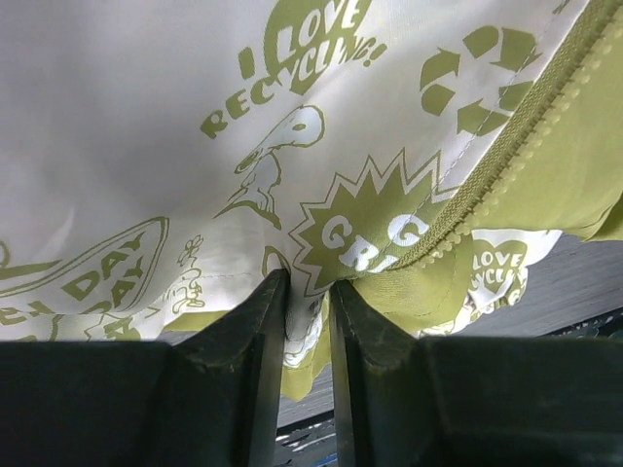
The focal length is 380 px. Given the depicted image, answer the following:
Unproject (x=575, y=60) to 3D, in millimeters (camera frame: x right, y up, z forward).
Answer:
(68, 45, 97)

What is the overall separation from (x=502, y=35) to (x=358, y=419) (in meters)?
0.10

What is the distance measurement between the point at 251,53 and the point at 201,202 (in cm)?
4.6

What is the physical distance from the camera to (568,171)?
0.400 ft

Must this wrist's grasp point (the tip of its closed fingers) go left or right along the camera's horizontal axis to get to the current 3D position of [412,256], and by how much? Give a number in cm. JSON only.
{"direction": "right", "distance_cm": 3.5}

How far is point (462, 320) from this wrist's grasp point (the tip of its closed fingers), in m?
0.10

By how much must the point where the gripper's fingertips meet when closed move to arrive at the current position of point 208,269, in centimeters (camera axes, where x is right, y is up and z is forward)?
(-3.8, 0.3, 0.1)

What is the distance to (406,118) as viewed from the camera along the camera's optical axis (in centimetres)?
10.4

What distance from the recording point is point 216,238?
0.14m

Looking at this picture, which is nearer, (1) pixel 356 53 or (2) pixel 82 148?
(2) pixel 82 148

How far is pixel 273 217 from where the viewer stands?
12.5 cm

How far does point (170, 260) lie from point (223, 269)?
0.104ft

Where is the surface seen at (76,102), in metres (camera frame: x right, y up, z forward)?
(-0.042, 0.023, 0.067)

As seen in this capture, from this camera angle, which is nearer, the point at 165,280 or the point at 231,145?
the point at 231,145

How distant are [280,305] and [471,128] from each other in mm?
77

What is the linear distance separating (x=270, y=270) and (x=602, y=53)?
11.9cm

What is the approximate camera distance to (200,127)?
3.38 inches

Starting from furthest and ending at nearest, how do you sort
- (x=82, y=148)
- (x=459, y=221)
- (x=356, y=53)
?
(x=459, y=221) > (x=356, y=53) > (x=82, y=148)

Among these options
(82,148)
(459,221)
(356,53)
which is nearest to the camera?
(82,148)

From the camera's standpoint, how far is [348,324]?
0.09 metres

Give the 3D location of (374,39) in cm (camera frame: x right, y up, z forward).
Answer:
(1.5, 4.8, 9.4)

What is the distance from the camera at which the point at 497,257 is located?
0.649ft

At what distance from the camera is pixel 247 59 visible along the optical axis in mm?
80

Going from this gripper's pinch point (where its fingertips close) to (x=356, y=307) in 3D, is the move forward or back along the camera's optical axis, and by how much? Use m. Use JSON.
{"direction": "back", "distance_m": 0.046}

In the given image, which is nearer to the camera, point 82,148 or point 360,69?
point 82,148

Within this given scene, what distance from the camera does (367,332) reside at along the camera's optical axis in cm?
8.6
